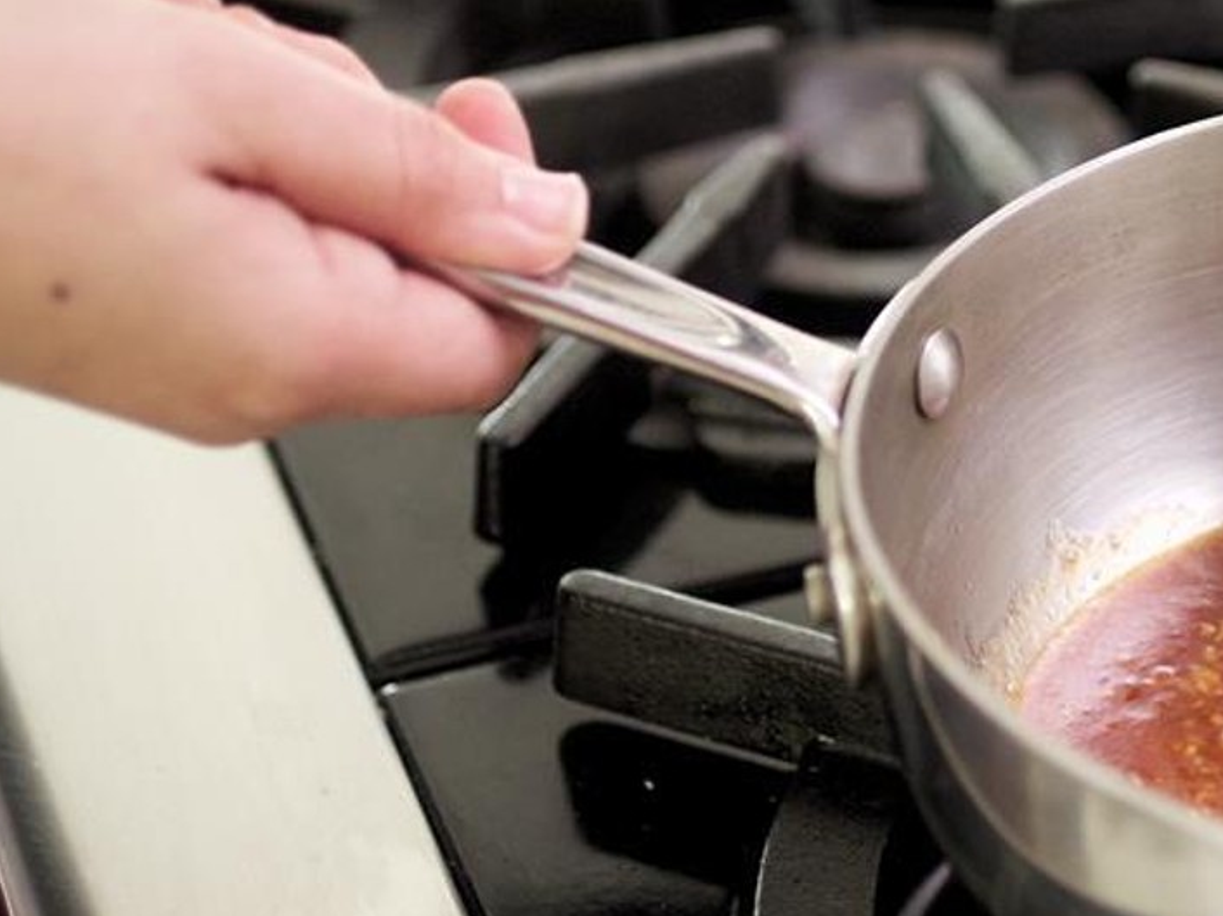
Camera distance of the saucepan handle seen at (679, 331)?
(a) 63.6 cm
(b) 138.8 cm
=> a
